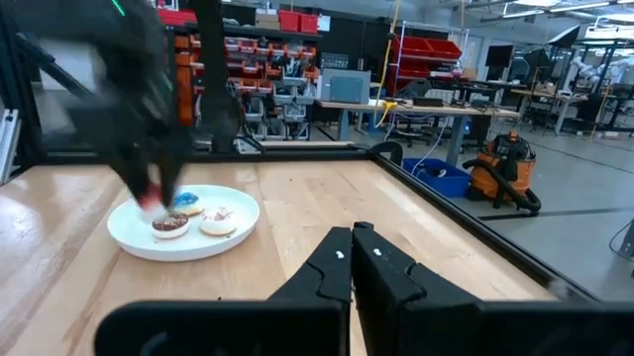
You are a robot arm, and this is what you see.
The point at (x=122, y=79) sits 0.28 m from the camera.
Taking depth into account, the point at (x=73, y=242) and the point at (x=571, y=223) are 3.10 m apart.
Along the camera's viewing axis, the point at (x=586, y=63) is 4.87 m out.
Given the point at (x=73, y=242) and the point at (x=101, y=293), the farther one from the lens is the point at (x=73, y=242).
The range from the camera to the point at (x=571, y=223) is 2.48 m.
